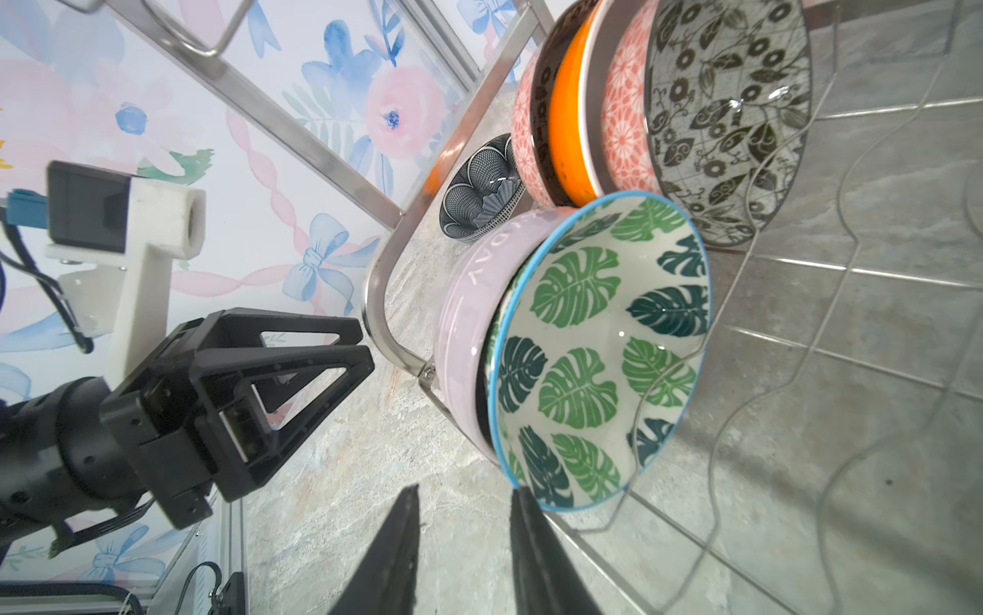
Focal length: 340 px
how far is the hand from the dish rack at (206, 67) at the finger tips
In millimeters, please.
Answer: 184 millimeters.
how far is the hand from the green-leaf bowl at (605, 314) at the finger tips
In millimeters, please.
Answer: 129 millimeters.
